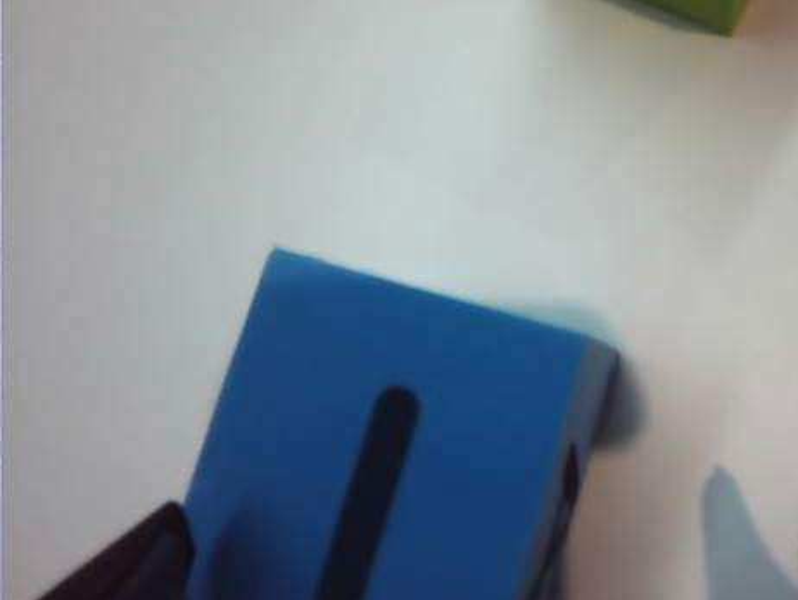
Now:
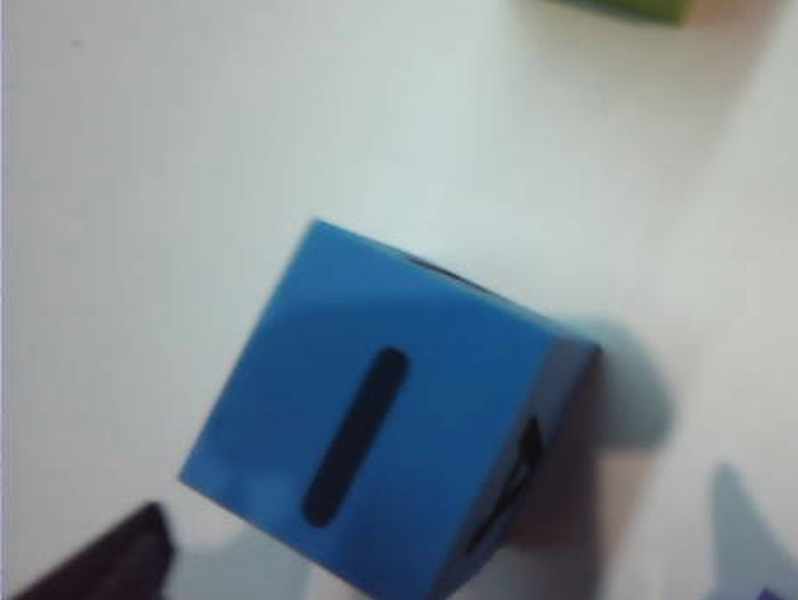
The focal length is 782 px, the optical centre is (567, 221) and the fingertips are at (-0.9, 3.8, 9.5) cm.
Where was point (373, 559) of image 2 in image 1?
out of view
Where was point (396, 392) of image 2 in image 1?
[409, 442]
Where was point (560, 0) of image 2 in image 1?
out of view
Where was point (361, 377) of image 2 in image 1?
[365, 429]
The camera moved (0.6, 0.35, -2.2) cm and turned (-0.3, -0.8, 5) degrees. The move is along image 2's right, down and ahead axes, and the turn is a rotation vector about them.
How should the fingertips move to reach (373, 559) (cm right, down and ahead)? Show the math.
Match in image 1: out of view, so can't triangulate
Estimated depth ≈ 12.6 cm
Right of the camera = (x - centre x) · depth / focal length = (373 - 567) · 12.6 / 782 = -3.1 cm
Down from the camera = (y - centre y) · depth / focal length = (559 - 221) · 12.6 / 782 = 5.4 cm
Offset = (right, down, depth) - fingertips = (-3.1, 5.4, 12.6) - (-0.9, 3.8, 9.5) = (-2.2, 1.6, 3.1) cm
Between the fingers? no
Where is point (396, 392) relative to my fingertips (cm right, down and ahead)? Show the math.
Match in image 1: (409, 442)
Lens distortion: small
Corrected for the turn = (409, 442) rotated by (0.3, 0.8, -5) degrees = (440, 449)
Shift in y = 449 - 392 = 57 px
Pixels from centre = 449 - 221 = 228 px
Depth = (focal length · move down - pixels from centre · move ahead) / shift = (782 · 0.35 - 228 · (-2.2)) / 57 = (273.7 - (-501.6)) / 57 = 775.3 / 57 = 13.6 cm
Right of the camera = (x - centre x) · depth / focal length = (396 - 567) · 13.6 / 782 = -3.0 cm
Down from the camera = (y - centre y) · depth / focal length = (392 - 221) · 13.6 / 782 = 3.0 cm
Offset = (right, down, depth) - fingertips = (-3.0, 3.0, 13.6) - (-0.9, 3.8, 9.5) = (-2.1, -0.8, 4.1) cm
Between the fingers? no
